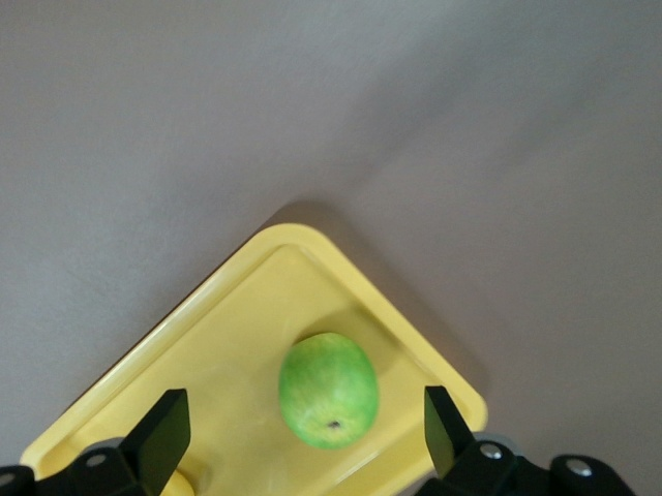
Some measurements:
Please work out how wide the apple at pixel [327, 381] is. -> roughly 73 mm
